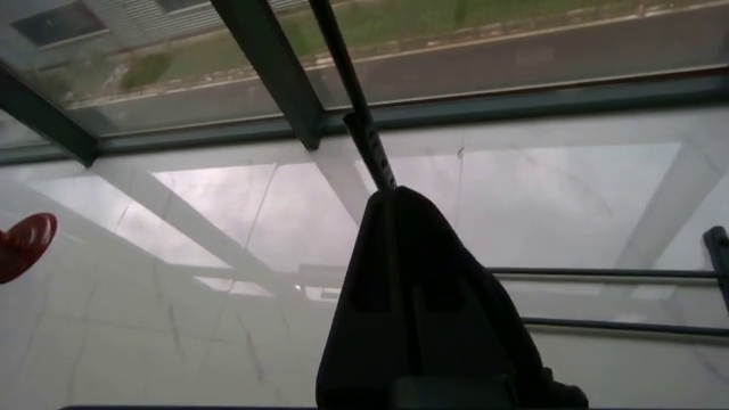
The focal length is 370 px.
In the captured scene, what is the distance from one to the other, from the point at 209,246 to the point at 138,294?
0.34 metres

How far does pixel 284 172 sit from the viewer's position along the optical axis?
5.342 feet

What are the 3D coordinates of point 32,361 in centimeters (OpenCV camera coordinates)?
(-130.3, 60.8, 148.7)

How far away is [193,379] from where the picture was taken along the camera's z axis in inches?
48.45

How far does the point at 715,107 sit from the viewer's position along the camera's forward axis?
1171 mm

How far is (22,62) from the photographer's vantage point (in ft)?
5.53

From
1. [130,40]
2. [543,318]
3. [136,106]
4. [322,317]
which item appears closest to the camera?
[543,318]

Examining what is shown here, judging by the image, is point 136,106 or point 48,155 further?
point 48,155

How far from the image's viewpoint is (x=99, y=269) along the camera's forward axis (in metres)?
1.66

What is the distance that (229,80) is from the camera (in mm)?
1558

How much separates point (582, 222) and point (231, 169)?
144.3 centimetres

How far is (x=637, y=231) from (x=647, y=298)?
0.20m

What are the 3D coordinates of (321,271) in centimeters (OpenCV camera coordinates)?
(-12.8, 21.8, 130.1)

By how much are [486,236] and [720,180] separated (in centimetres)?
66.8

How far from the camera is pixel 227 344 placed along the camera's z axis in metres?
1.26

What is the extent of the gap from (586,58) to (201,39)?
137.7 cm

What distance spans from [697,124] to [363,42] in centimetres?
111.9

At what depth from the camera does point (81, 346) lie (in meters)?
1.45

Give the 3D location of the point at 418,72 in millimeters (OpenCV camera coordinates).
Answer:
(225, -513, 1382)

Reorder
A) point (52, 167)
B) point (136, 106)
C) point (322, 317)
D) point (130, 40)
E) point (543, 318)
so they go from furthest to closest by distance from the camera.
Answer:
point (52, 167) → point (136, 106) → point (130, 40) → point (322, 317) → point (543, 318)

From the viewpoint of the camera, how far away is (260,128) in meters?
1.75

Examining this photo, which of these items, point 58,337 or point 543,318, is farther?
point 58,337

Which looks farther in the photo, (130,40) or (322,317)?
(130,40)
